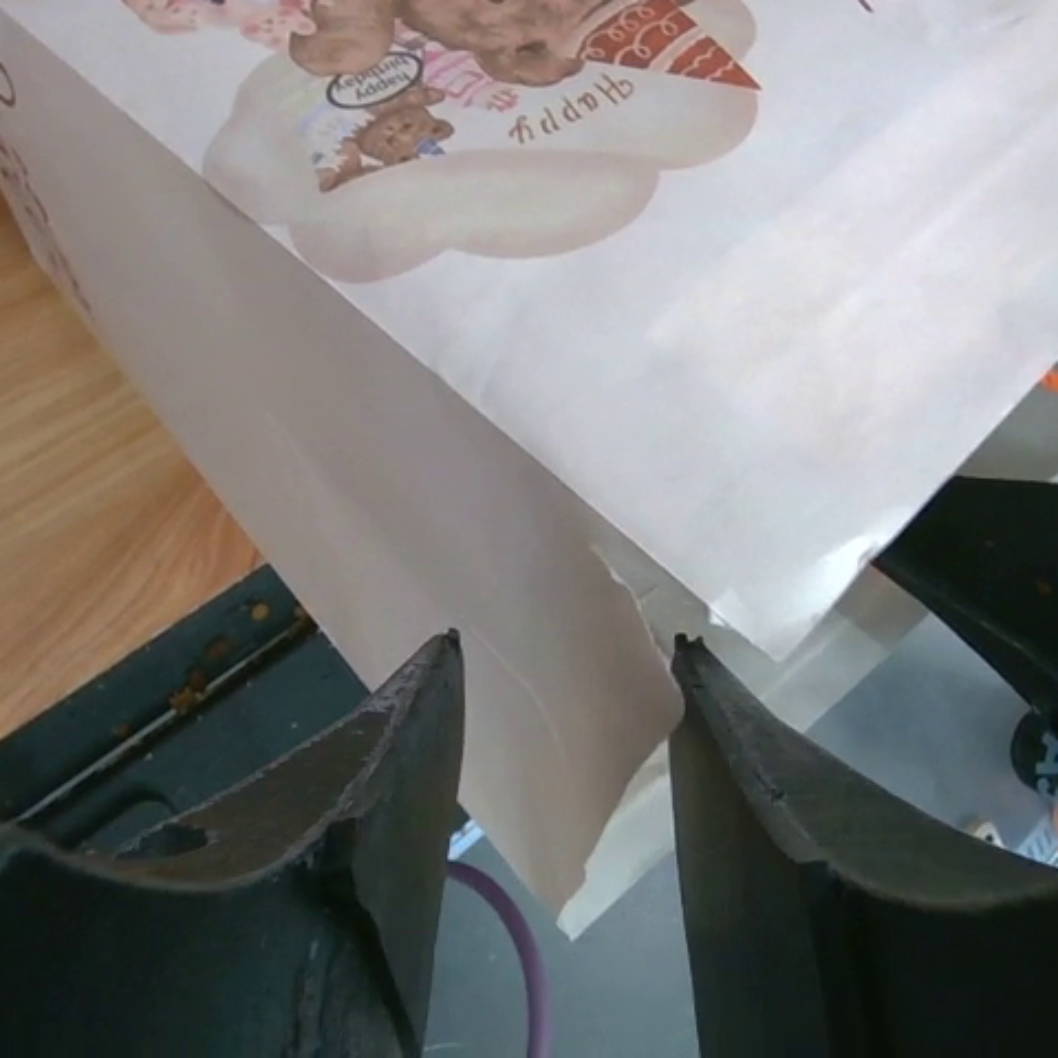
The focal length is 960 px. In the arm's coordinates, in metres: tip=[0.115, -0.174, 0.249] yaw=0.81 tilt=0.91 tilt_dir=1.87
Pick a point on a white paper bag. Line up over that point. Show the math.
White paper bag: at (613, 276)
Going straight down, the gripper lands at: (565, 649)
Gap right in the picture ≈ 0.003 m
Gap up in the picture ≈ 0.057 m
Picture right, in the arm's axes = (cos(yaw), sin(yaw)) = (cos(0.81), sin(0.81)) = (0.689, 0.724)
Picture up, in the arm's axes = (-sin(yaw), cos(yaw)) = (-0.724, 0.689)
Move = gap right * picture right + gap up * picture up = 0.003 * (0.689, 0.724) + 0.057 * (-0.724, 0.689) = (-0.039, 0.041) m
Target = tip + move = (0.115, -0.174) + (-0.039, 0.041) = (0.076, -0.133) m
Length of the move = sqrt((-0.039)^2 + 0.041^2) = 0.057 m
Lined up before the move (within 0.02 m)? 0.057 >= 0.02, so no
